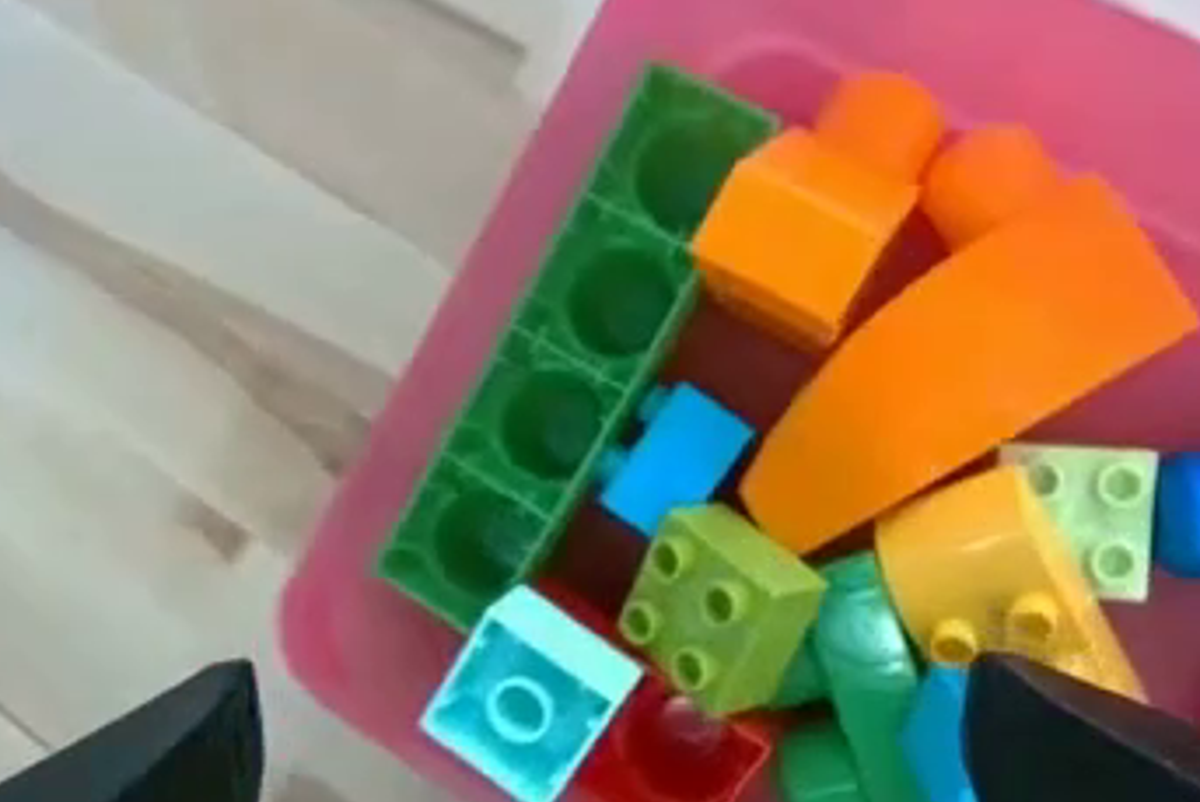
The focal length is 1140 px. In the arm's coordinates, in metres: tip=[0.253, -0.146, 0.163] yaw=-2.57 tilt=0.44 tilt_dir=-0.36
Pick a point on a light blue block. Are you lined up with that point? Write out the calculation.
Light blue block: pixel (533, 691)
Where the gripper would land: (749, 622)
Offset right in the image ≈ -0.042 m
Offset up in the image ≈ -0.015 m
Image right, in the arm's axes = (cos(yaw), sin(yaw)) = (cos(-2.57), sin(-2.57)) = (-0.841, -0.541)
Image up, in the arm's axes = (-sin(yaw), cos(yaw)) = (0.541, -0.841)
Move = offset right × image right + offset up × image up = -0.042 × (-0.841, -0.541) + (-0.015) × (0.541, -0.841) = (0.027, 0.035) m
Goal = tip + move = (0.253, -0.146) + (0.027, 0.035) = (0.280, -0.111) m
Length of the move = √(0.027² + 0.035²) = 0.044 m
Lined up (within 0.02 m)? 0.044 ≥ 0.02, so no
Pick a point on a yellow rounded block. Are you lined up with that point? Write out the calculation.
Yellow rounded block: pixel (970, 548)
Where the gripper would land: (749, 622)
Offset right in the image ≈ 0.042 m
Offset up in the image ≈ 0.013 m
Image right, in the arm's axes = (cos(yaw), sin(yaw)) = (cos(-2.57), sin(-2.57)) = (-0.841, -0.541)
Image up, in the arm's axes = (-sin(yaw), cos(yaw)) = (0.541, -0.841)
Move = offset right × image right + offset up × image up = 0.042 × (-0.841, -0.541) + 0.013 × (0.541, -0.841) = (-0.028, -0.034) m
Goal = tip + move = (0.253, -0.146) + (-0.028, -0.034) = (0.225, -0.180) m
Length of the move = √((-0.028)² + (-0.034)²) = 0.044 m
Lined up (within 0.02 m)? 0.044 ≥ 0.02, so no
